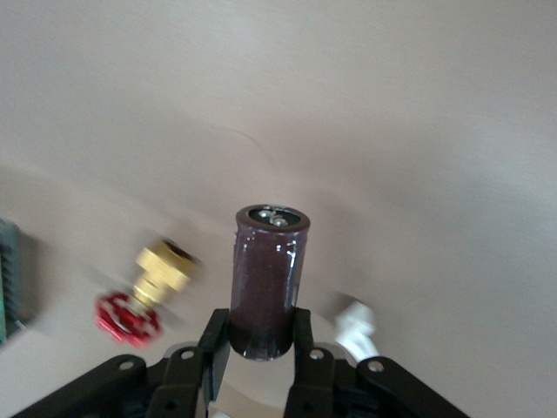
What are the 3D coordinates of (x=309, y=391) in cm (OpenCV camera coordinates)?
(0.8, 4.9, 9.2)

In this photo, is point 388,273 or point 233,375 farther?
point 233,375

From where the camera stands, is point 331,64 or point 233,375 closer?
point 331,64

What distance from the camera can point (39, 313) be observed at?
0.299 m

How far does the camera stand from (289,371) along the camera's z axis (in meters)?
0.289

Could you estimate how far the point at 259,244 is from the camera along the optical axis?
13.0 cm

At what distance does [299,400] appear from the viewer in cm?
8.7

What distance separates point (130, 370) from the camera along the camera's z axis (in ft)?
0.348

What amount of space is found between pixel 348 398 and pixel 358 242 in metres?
0.145

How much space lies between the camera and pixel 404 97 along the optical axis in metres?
0.207

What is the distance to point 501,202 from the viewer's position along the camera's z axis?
0.728 ft

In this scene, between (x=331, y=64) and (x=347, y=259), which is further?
(x=347, y=259)

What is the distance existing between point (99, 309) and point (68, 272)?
6.0 centimetres

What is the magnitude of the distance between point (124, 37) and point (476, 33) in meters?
0.214

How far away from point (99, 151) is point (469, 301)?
292mm

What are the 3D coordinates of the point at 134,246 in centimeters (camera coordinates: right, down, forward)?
(-11.5, 2.6, 26.4)

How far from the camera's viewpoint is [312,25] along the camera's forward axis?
0.200 meters

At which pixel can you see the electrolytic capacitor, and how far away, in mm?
(266, 280), 135 mm
